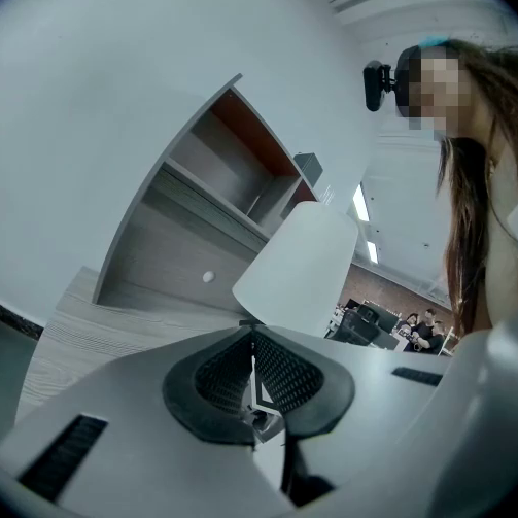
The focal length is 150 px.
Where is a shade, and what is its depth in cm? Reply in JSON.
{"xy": [290, 287], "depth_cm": 17.6}
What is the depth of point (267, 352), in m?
0.088
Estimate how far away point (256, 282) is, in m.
0.194
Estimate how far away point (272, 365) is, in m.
0.083
